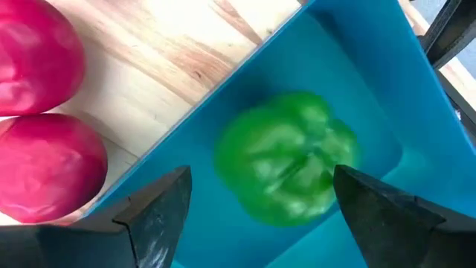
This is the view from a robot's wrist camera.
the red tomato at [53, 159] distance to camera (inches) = 5.2
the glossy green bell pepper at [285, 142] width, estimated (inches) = 2.9
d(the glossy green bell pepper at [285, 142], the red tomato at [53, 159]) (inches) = 5.0
